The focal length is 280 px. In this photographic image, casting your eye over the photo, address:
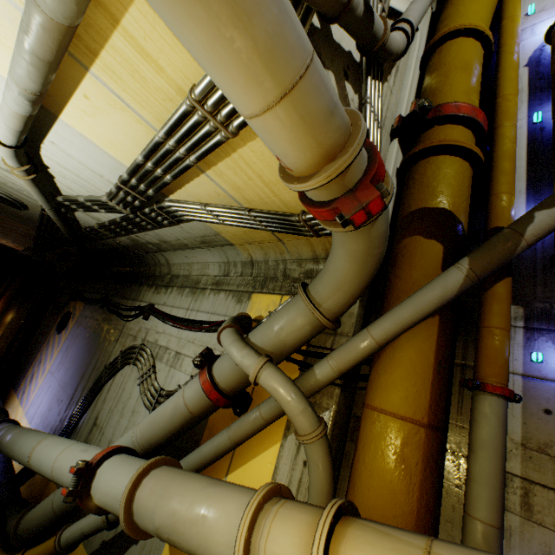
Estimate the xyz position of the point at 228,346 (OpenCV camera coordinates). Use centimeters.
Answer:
(-54, 76, 307)

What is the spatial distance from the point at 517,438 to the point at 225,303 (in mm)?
4068

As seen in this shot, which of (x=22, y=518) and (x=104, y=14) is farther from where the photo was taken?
(x=22, y=518)

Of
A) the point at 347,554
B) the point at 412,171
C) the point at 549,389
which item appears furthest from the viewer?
the point at 412,171

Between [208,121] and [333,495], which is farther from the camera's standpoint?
[333,495]

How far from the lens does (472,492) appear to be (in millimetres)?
2164

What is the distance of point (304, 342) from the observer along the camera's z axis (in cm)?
305

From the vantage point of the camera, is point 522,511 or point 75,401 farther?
point 75,401

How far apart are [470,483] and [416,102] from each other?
4.03 metres

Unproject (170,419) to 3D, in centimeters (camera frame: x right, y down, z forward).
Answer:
(-134, 177, 346)

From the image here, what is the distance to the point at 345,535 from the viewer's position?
156 cm

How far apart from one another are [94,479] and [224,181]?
11.6 ft

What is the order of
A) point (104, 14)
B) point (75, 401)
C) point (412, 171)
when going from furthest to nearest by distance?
point (75, 401) → point (412, 171) → point (104, 14)

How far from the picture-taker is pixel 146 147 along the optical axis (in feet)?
9.11

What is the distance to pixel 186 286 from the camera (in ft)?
19.7

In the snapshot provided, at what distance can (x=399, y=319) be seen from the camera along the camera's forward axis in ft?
8.59

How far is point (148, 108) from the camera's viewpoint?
2467 millimetres

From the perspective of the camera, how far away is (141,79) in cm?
220

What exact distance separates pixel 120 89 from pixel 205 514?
11.3ft

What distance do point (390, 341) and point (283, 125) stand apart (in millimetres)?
2149

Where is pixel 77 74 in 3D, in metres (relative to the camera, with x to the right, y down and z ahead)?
(-1.69, -1.72, 2.34)

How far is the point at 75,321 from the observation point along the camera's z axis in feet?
31.1

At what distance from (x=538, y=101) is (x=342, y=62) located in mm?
2831
